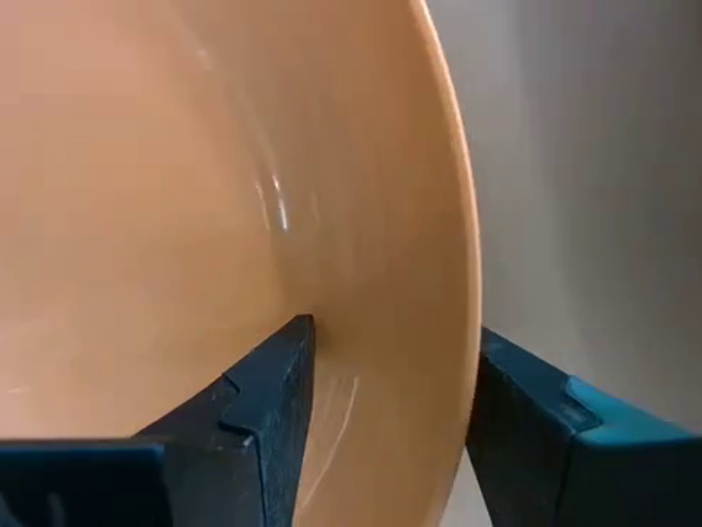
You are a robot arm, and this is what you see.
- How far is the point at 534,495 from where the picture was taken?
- 7.0 centimeters
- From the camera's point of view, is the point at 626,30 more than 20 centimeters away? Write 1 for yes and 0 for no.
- 0
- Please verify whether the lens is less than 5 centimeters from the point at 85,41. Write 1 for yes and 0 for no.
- 0
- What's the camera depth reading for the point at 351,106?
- 9.6 centimeters
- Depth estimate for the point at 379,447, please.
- 9.8 centimeters
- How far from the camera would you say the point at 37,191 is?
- 11.6 centimeters
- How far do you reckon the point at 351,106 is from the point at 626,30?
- 5.9 centimeters
